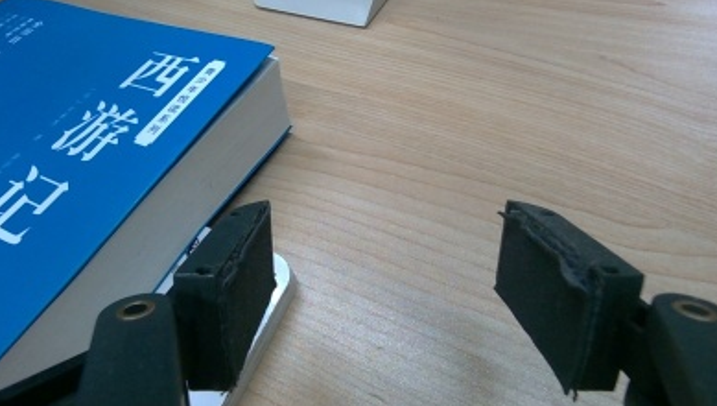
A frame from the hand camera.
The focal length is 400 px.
1. Is it the case that the spot at column 598, row 323 is closer to the camera than the spot at column 441, row 340?
A. No
B. Yes
B
2. Which one is closer up, the spot at column 636, row 47 or the spot at column 338, row 329?
A. the spot at column 636, row 47
B. the spot at column 338, row 329
B
3. Is the spot at column 570, row 157 less than 10 cm from the camera?
A. Yes
B. No
B
4. From the camera, how far is the spot at column 157, row 30?
A. 17.2 cm
B. 30.2 cm
C. 9.8 cm
A
5. Check whether the distance from the camera to the spot at column 371, row 0 is below 40 cm.
A. Yes
B. No
A
6. Can you estimate how far the spot at column 636, row 47 is from the spot at column 441, row 340?
A. 18.3 cm
B. 8.5 cm
C. 3.9 cm
A
7. Distance of the spot at column 598, row 323 relative to the spot at column 338, row 329?
A. 14.5 cm
B. 24.0 cm
C. 39.7 cm
D. 8.8 cm
D
